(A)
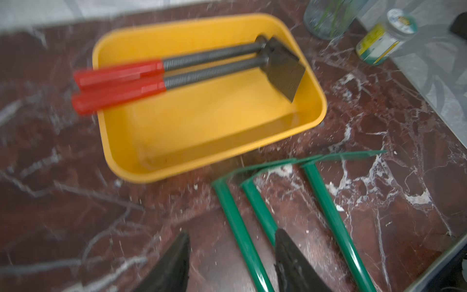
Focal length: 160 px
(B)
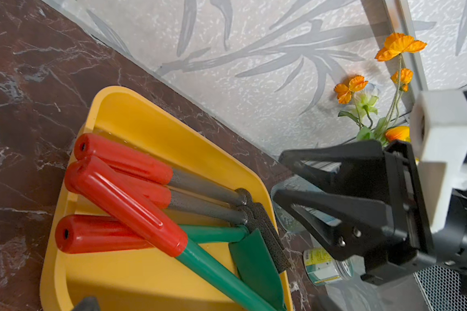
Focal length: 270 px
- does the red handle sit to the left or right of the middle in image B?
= left
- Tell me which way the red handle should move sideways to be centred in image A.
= right
